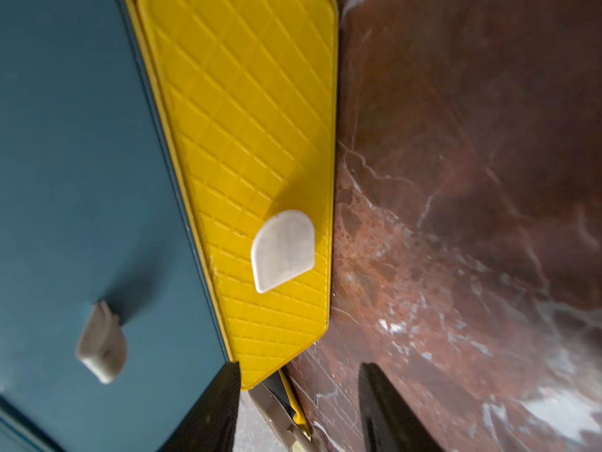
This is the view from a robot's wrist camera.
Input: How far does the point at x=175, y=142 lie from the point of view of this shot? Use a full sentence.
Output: The point at x=175, y=142 is at a depth of 8.3 centimeters.
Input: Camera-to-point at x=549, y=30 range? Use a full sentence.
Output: The point at x=549, y=30 appears at a camera distance of 6.0 centimeters.
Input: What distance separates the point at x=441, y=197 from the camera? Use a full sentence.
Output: The distance between the lens and the point at x=441, y=197 is 9.3 centimeters.
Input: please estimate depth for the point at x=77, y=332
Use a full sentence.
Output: In this image, the depth of the point at x=77, y=332 is roughly 8.8 centimeters.
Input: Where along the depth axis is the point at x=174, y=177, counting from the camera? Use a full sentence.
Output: The image puts the point at x=174, y=177 at a depth of 8.6 centimeters.
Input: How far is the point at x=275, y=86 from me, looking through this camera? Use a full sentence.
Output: The point at x=275, y=86 appears at a camera distance of 9.5 centimeters.
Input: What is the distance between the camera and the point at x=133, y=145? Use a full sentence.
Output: The camera sees the point at x=133, y=145 at a depth of 7.6 centimeters.
